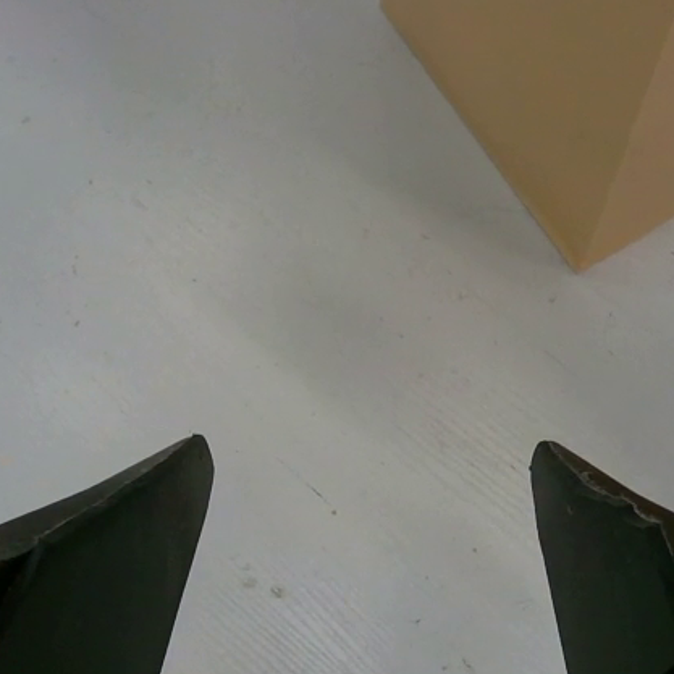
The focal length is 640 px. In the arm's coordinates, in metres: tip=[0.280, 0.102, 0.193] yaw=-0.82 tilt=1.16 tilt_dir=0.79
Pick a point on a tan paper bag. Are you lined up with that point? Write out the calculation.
Tan paper bag: pixel (616, 101)
Going straight down, the gripper lands at: (413, 509)
Error right in the image ≈ 0.077 m
Error up in the image ≈ 0.125 m
Image right, in the arm's axes = (cos(yaw), sin(yaw)) = (cos(-0.82), sin(-0.82)) = (0.682, -0.731)
Image up, in the arm's axes = (-sin(yaw), cos(yaw)) = (0.731, 0.682)
Move = error right × image right + error up × image up = 0.077 × (0.682, -0.731) + 0.125 × (0.731, 0.682) = (0.144, 0.029) m
New position = tip + move = (0.280, 0.102) + (0.144, 0.029) = (0.424, 0.131) m
Length of the move = √(0.144² + 0.029²) = 0.147 m
Lined up (within 0.02 m)? 0.147 ≥ 0.02, so no
